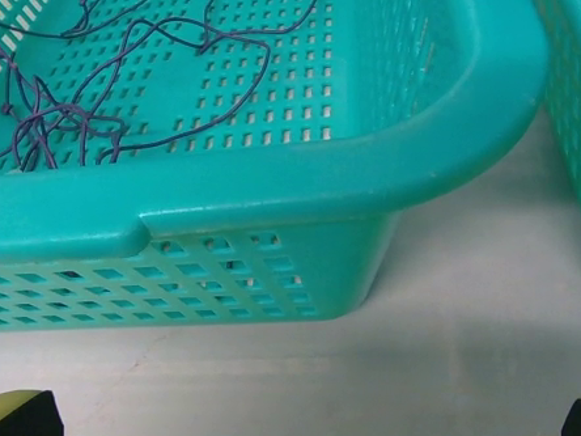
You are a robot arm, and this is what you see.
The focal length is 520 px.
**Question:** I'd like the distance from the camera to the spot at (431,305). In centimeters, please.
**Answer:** Approx. 16.9 cm

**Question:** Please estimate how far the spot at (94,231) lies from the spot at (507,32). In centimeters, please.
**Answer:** Approx. 7.1 cm

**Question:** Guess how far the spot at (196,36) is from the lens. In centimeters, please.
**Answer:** Approx. 29.8 cm

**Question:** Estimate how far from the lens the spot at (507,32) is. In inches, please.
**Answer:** Approx. 3.3 in

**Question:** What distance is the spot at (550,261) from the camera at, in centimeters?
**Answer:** Approx. 17.1 cm

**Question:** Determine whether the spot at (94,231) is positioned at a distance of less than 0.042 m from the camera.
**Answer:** No

